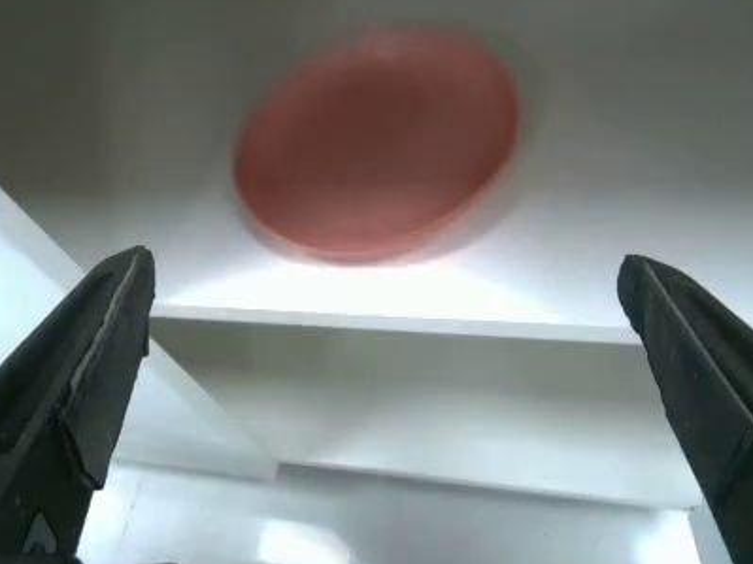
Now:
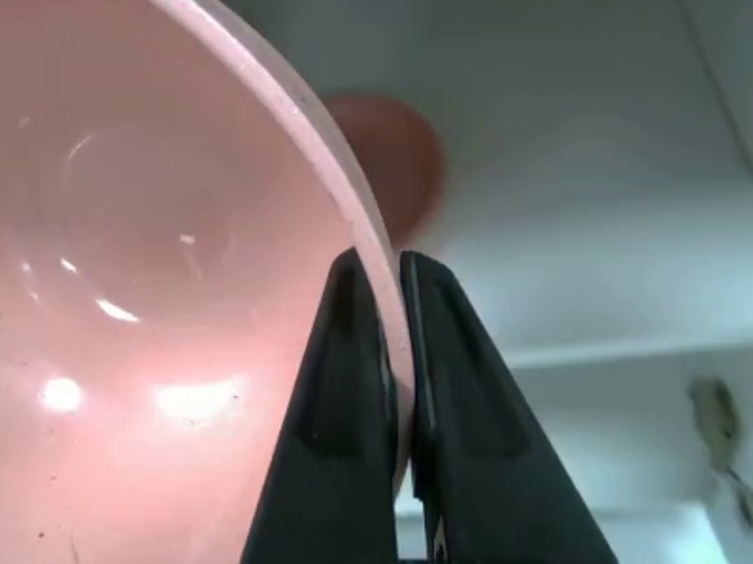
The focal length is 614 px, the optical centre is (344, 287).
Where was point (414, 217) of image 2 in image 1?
[477, 169]
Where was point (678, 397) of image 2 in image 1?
hidden
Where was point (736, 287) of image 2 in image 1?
out of view
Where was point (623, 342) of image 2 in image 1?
hidden
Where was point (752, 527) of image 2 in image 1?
hidden
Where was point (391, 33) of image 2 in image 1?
out of view
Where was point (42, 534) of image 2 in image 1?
hidden
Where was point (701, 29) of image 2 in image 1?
out of view
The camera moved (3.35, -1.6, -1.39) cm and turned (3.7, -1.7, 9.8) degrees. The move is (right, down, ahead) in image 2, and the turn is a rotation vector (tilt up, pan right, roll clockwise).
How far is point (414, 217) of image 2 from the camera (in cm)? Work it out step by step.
In image 1: (477, 169)
Lens distortion: small
Corrected for the turn = (477, 169) rotated by (-3.7, 1.7, -9.8) degrees = (476, 187)
Shift in x = 476 − 414 = 62 px
Pixels from centre = 476 − 344 = 132 px
Depth = (focal length × move right − pixels from centre × move ahead) / shift = (614 × 3.35 − 132 × (-1.39)) / 62 = (2056.9 − (-183.48)) / 62 = 2240.38 / 62 = 36.1 cm
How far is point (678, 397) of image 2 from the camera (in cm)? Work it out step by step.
In image 1: hidden, so can't triangulate
Estimated depth ≈ 50.0 cm
